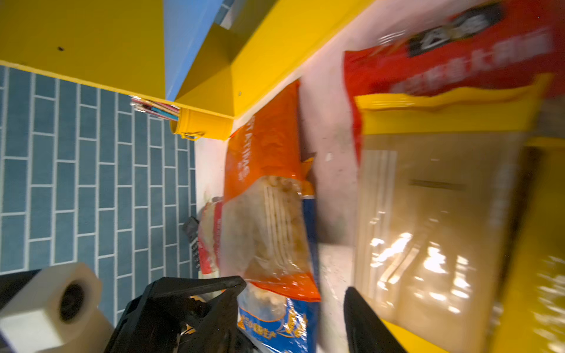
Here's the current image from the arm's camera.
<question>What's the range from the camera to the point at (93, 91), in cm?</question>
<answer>58.5</answer>
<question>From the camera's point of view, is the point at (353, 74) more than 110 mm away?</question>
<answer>yes</answer>
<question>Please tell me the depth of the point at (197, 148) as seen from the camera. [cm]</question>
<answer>69.0</answer>
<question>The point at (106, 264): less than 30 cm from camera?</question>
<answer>no</answer>
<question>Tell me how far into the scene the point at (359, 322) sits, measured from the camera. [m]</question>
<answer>0.073</answer>
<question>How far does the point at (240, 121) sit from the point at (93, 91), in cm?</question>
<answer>49.9</answer>
